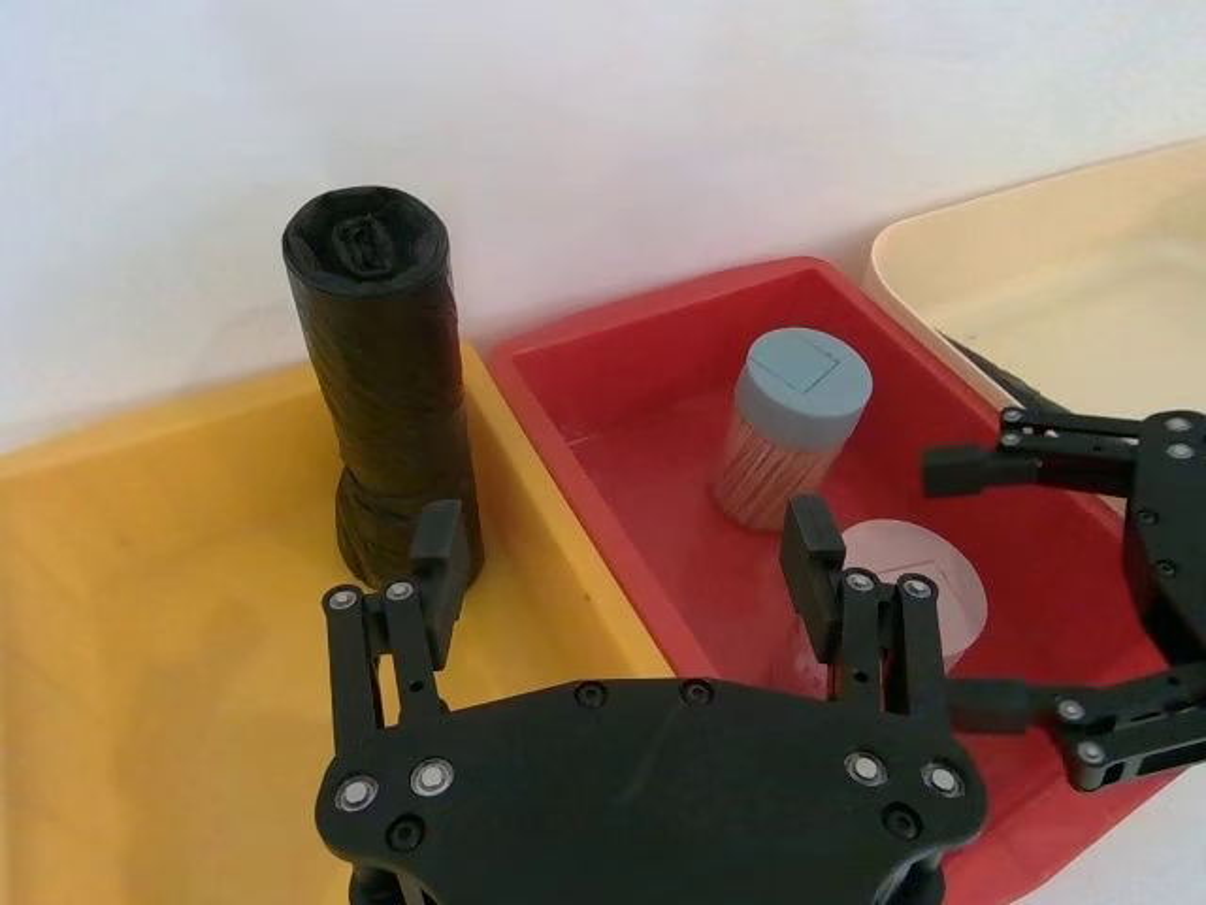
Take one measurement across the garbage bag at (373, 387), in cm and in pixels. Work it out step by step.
Physical size ≈ 3.9 cm
Endpoints: (323, 393), (461, 377)
Size in pixels = √((461 − 323)² + (393 − 377)²) = 139 px
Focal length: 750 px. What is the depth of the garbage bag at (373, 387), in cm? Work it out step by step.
Depth = focal length × physical size ÷ size in pixels = 750 × 3.9 ÷ 139 = 21.0 cm
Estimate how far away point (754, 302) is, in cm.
35.9
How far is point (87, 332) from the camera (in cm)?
24.1
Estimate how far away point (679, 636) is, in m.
0.23
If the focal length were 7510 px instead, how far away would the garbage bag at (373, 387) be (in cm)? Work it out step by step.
Depth = focal length × physical size ÷ size in pixels = 7510 × 3.9 ÷ 139 = 210.7 cm
